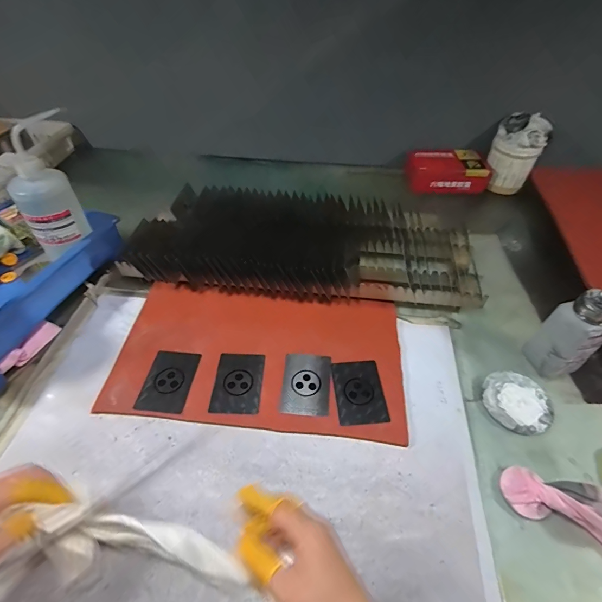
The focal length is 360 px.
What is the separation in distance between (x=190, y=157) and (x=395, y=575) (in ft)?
3.01

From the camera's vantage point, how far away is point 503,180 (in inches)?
30.59

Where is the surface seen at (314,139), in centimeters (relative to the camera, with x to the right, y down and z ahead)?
(4.2, -51.1, 114.2)

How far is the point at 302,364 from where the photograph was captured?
0.49 meters

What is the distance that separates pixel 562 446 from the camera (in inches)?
17.25

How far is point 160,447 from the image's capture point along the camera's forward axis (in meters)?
0.42

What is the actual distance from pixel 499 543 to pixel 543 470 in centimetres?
10.5

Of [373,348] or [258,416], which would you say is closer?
[258,416]

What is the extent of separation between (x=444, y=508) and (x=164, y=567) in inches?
11.29

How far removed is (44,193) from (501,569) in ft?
2.29

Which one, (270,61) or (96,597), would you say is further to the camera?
(270,61)

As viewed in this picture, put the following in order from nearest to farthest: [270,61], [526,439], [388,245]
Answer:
1. [526,439]
2. [388,245]
3. [270,61]

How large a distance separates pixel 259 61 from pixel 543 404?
3.161 feet

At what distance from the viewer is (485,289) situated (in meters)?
0.61

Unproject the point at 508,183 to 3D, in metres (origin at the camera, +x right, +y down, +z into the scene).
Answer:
(0.446, -0.252, 0.775)

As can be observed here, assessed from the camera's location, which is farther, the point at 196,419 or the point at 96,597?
the point at 196,419

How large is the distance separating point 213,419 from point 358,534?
204 millimetres

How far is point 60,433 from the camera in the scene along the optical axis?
434 mm

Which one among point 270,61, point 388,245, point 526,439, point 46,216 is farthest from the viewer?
point 270,61

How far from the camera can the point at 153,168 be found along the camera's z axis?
921mm

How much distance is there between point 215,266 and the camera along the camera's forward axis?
0.55 metres

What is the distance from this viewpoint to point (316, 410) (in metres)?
0.45

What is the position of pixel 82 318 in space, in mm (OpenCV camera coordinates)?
(-337, 26, 556)
